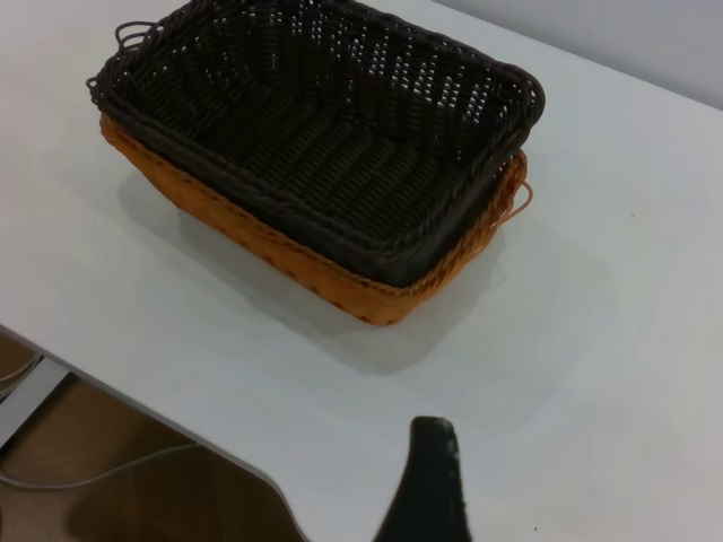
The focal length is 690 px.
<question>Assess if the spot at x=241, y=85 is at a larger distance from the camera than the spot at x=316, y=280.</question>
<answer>Yes</answer>
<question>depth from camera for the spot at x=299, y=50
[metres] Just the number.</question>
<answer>0.616</answer>
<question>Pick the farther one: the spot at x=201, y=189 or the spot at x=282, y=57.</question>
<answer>spot at x=282, y=57</answer>
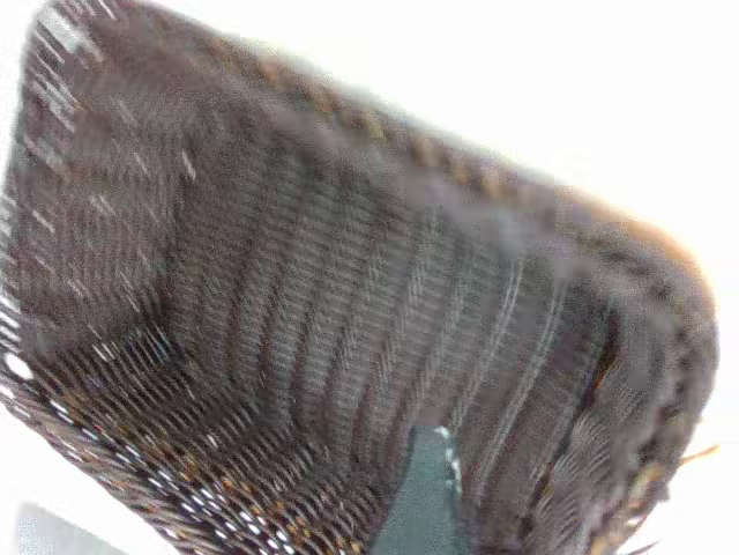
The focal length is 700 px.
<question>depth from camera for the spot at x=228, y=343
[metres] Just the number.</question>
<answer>0.447</answer>
